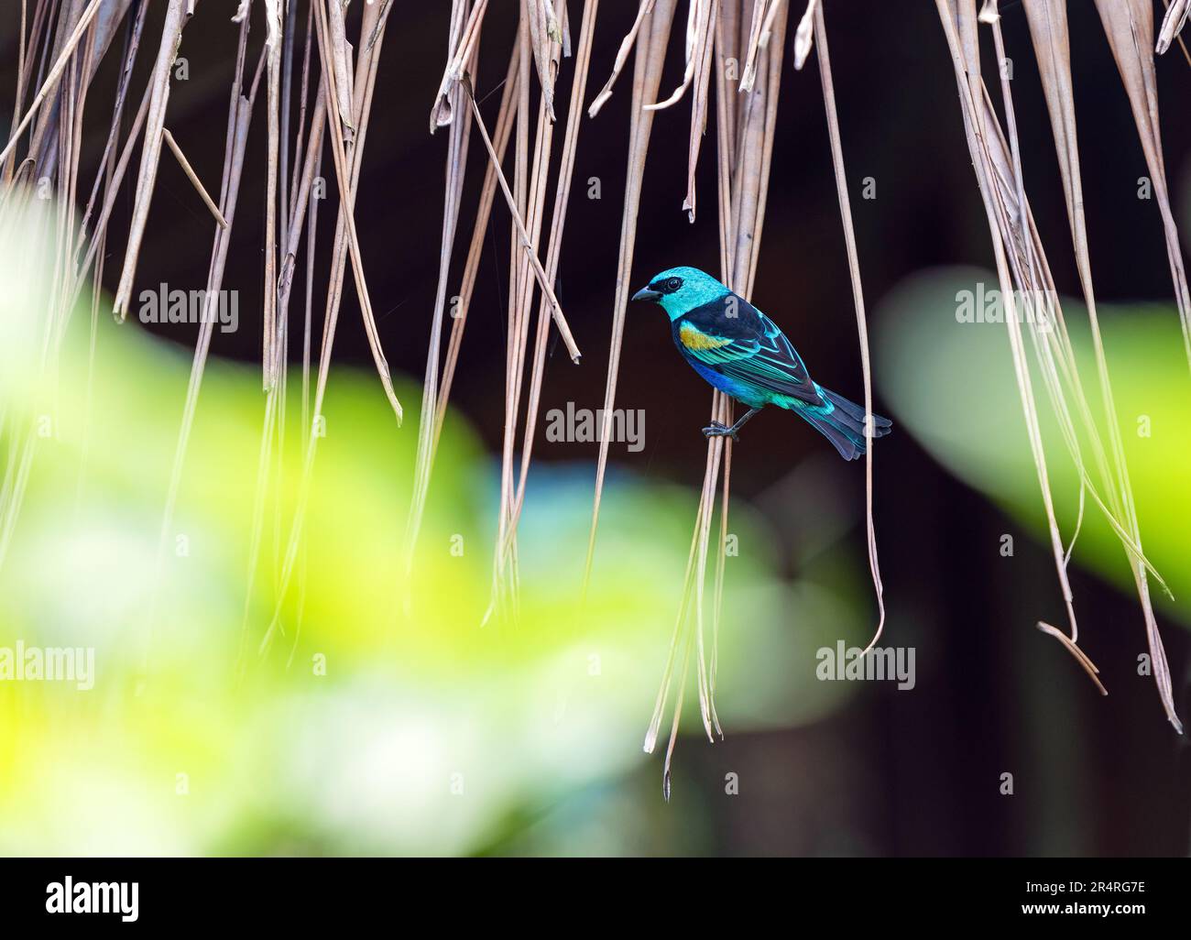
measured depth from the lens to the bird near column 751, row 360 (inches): 22.8
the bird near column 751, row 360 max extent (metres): 0.120
